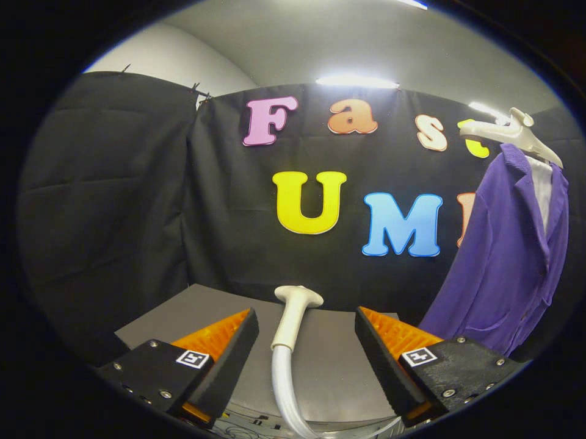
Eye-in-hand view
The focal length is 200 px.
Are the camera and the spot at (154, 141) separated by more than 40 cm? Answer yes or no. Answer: Yes.
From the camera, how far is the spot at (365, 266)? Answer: 79.9 cm.
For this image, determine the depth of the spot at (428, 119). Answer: 68.0 cm.
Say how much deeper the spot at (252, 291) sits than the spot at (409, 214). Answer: 14.8 cm.
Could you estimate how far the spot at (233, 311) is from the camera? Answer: 38.5 cm.
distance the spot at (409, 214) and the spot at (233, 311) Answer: 76.3 cm.
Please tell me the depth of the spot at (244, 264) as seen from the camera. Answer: 88.7 cm.
